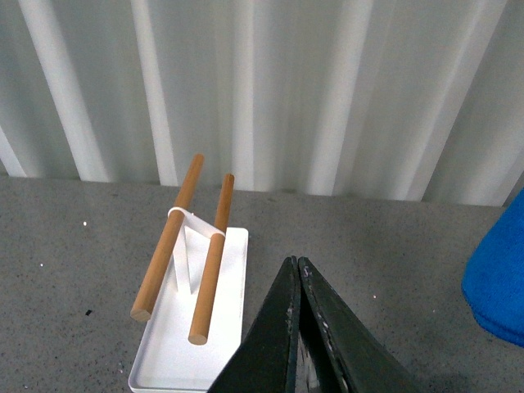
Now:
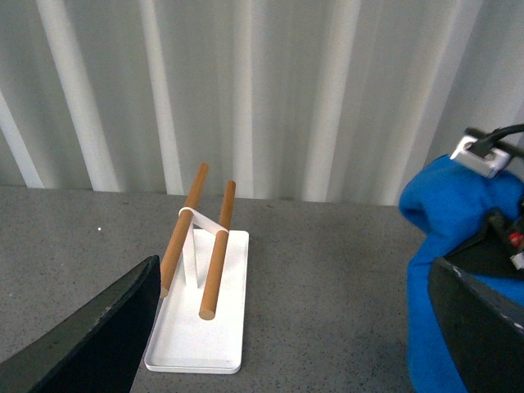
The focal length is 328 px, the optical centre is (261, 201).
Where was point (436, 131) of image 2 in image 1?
[456, 120]
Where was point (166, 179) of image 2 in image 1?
[159, 170]
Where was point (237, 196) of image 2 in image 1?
[235, 188]
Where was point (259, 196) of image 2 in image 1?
[260, 189]
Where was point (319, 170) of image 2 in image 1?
[326, 162]
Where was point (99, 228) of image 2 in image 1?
[84, 223]
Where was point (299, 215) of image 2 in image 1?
[303, 211]
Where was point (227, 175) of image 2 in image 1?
[225, 165]
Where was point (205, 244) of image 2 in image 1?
[199, 242]
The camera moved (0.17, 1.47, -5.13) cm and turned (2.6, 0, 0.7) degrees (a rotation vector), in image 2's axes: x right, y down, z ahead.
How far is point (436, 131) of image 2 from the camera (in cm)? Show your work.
Same point in image 1: (456, 120)
Lens distortion: small
Corrected for the turn = (456, 120) rotated by (-2.6, 0, -0.7) degrees = (453, 133)
Disparity in x = 453 - 436 = 17 px
Pixels from centre = 453 - 261 = 192 px
Depth = (focal length × move right - pixels from centre × move ahead) / disparity = (328 × 0.17 - 192 × (-5.13)) / 17 = (55.76 - (-984.96)) / 17 = 1040.72 / 17 = 61.2 cm
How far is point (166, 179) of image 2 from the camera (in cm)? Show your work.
Same point in image 1: (159, 170)
Lens distortion: small
Corrected for the turn = (159, 170) rotated by (-2.6, 0, -0.7) degrees = (159, 186)
Disparity in x = 159 - 166 = -7 px, too small to triangulate
Depth ≈ 66.8 cm
